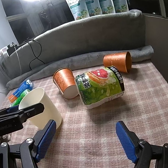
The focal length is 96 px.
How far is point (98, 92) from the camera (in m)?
0.186
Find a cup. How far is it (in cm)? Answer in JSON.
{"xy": [49, 113], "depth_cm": 18.8}
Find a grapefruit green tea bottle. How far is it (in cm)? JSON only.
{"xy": [100, 87], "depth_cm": 18.4}
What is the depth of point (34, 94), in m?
0.203
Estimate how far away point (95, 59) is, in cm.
34.4
